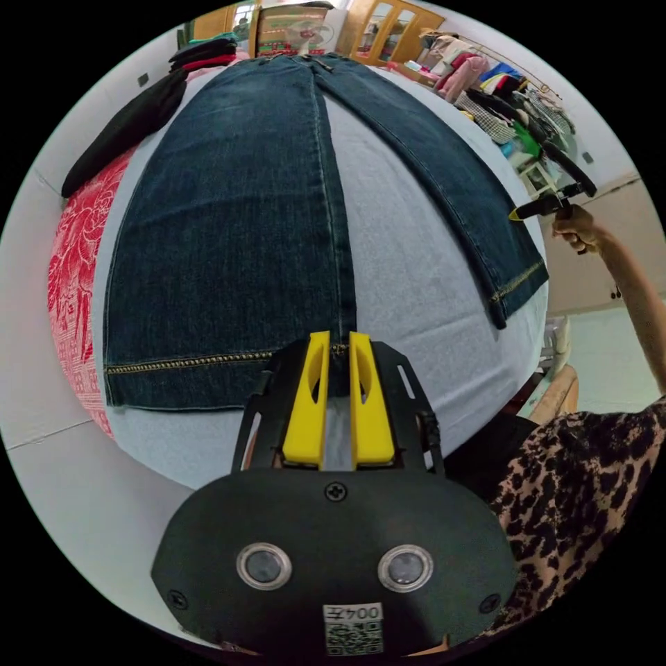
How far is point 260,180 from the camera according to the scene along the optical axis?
0.684 feet

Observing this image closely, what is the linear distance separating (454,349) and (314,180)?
12.62 inches

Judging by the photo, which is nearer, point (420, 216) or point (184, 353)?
point (184, 353)

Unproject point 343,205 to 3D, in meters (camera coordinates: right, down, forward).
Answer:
(0.010, -0.178, 0.223)

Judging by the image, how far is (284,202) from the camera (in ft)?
0.701

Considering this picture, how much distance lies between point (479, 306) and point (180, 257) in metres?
0.457

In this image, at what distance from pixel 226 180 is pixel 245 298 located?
19.6 centimetres

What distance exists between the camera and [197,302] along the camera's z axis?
191 mm

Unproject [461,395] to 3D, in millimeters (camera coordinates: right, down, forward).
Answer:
(200, 87, 265)

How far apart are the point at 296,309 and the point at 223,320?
0.085m

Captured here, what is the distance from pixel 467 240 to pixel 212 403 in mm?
459

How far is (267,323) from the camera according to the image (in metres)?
0.206

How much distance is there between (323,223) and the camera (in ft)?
0.720

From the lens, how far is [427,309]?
0.256m

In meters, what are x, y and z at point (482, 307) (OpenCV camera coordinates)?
(0.256, -0.057, 0.281)

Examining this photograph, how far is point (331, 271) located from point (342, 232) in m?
0.056

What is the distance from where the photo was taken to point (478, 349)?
0.904ft

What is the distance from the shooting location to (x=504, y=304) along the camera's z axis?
0.928 feet

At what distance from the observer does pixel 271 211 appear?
8.30 inches
